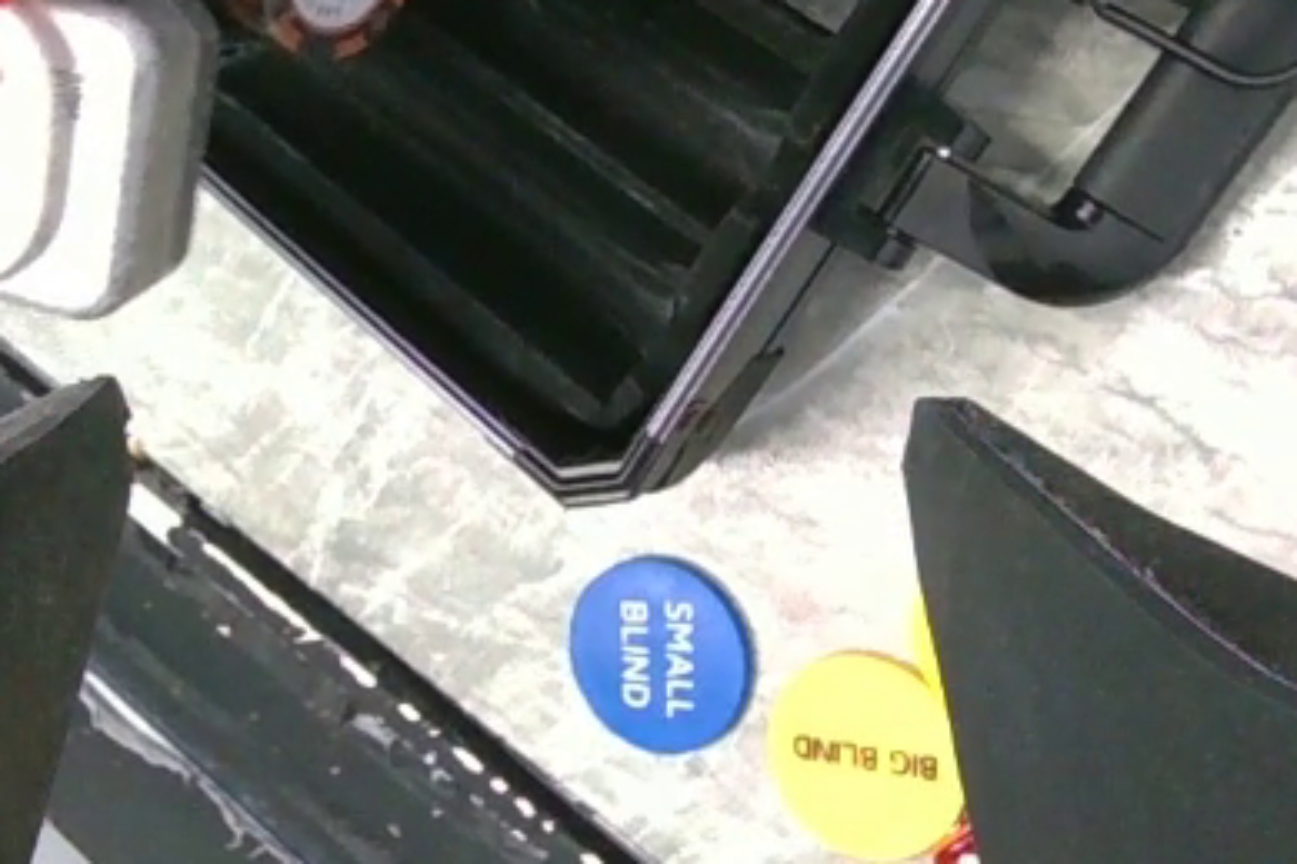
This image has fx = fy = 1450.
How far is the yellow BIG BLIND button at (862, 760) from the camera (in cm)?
33.1
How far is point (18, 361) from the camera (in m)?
0.478
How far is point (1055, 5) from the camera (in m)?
0.317
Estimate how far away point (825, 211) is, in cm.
29.4
